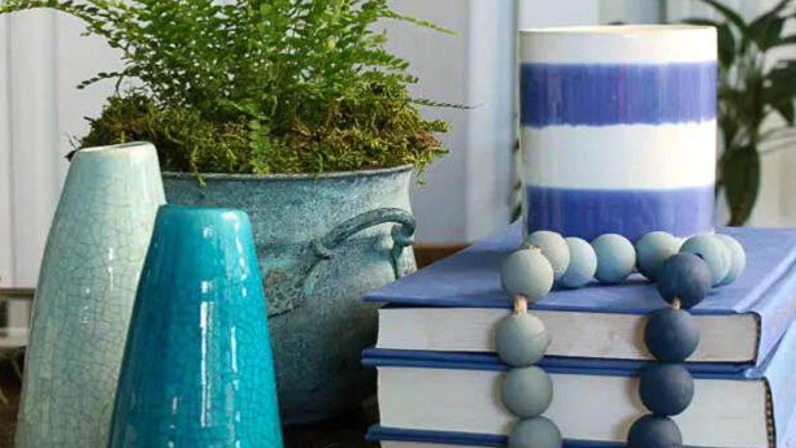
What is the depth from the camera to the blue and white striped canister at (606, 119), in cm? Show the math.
Edges: (631, 24), (631, 239)
Actual size across the line of sight ≈ 9.6 cm
Apparent size = 239 - 24 = 215 px
Focal length ≈ 1390 px
Depth = focal length * actual size / apparent size = 1390 * 9.6 / 215 = 62.1 cm
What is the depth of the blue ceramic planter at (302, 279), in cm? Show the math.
Edges: (293, 174), (293, 424)
Actual size across the line of sight ≈ 12.4 cm
Apparent size = 424 - 174 = 250 px
Depth = focal length * actual size / apparent size = 1390 * 12.4 / 250 = 68.9 cm
